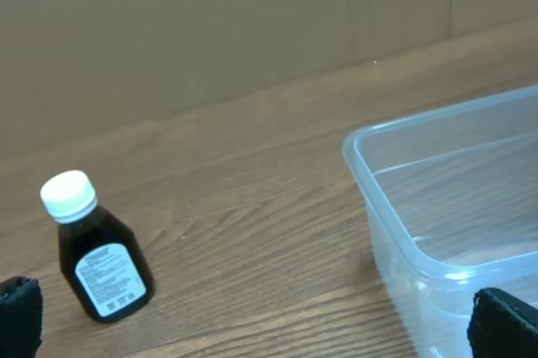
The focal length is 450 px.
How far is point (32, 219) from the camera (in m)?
0.461
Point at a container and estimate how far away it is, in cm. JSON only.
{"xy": [509, 206], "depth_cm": 33.2}
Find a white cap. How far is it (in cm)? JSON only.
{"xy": [67, 191], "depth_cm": 27.6}
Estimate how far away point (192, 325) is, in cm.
30.4
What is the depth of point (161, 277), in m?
0.349
